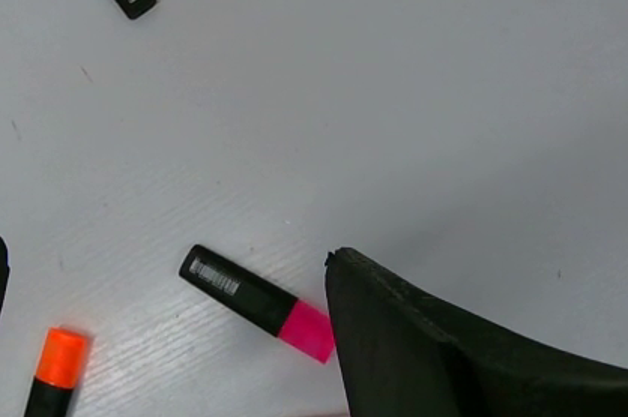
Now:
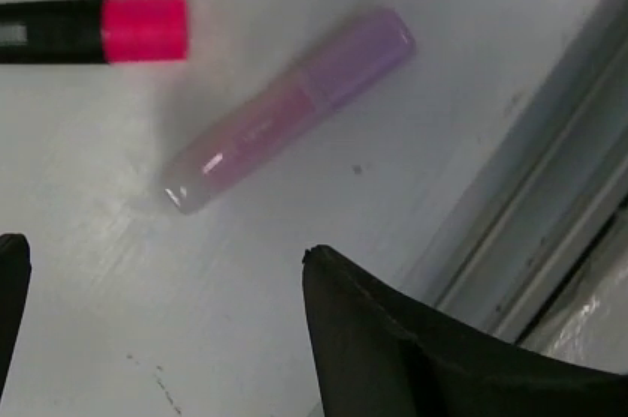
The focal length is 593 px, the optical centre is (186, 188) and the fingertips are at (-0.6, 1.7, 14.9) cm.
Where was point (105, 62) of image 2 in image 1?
[275, 335]
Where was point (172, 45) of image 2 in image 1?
[320, 351]
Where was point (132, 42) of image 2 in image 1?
[299, 336]
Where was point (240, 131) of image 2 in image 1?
out of view
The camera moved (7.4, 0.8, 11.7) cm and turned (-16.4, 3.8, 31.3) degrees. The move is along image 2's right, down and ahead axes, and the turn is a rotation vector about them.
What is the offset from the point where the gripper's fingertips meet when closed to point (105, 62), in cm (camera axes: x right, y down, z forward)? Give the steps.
Match in image 1: (275, 335)
Lens distortion: small
Without the rotation = (275, 335) rotated by (16.4, -3.8, -31.3) degrees = (252, 115)
Disparity in x = 252 - 105 = 147 px
Pixels from centre = 252 - 186 = 66 px
Depth = (focal length · move right - pixels from centre · move ahead) / disparity = (593 · 7.4 - 66 · 11.7) / 147 = (4388.2 - 772.2) / 147 = 3616 / 147 = 24.6 cm
Right of the camera = (x - centre x) · depth / focal length = (105 - 186) · 24.6 / 593 = -3.4 cm
Down from the camera = (y - centre y) · depth / focal length = (62 - 188) · 24.6 / 593 = -5.2 cm
Offset = (right, down, depth) - fingertips = (-3.4, -5.2, 24.6) - (-0.6, 1.7, 14.9) = (-2.8, -6.9, 9.7) cm
Would the fingertips close on that exact spot? no
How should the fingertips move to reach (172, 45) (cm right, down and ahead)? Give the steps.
Match in image 1: (320, 351)
Lens distortion: small
Without the rotation = (320, 351) rotated by (16.4, -3.8, -31.3) degrees = (297, 105)
Disparity in x = 297 - 172 = 125 px
Pixels from centre = 297 - 186 = 111 px
Depth = (focal length · move right - pixels from centre · move ahead) / disparity = (593 · 7.4 - 111 · 11.7) / 125 = (4388.2 - 1298.7) / 125 = 3089.5 / 125 = 24.7 cm
Right of the camera = (x - centre x) · depth / focal length = (172 - 186) · 24.7 / 593 = -0.6 cm
Down from the camera = (y - centre y) · depth / focal length = (45 - 188) · 24.7 / 593 = -6.0 cm
Offset = (right, down, depth) - fingertips = (-0.6, -6.0, 24.7) - (-0.6, 1.7, 14.9) = (0.0, -7.7, 9.8) cm
Would the fingertips close on that exact spot? no
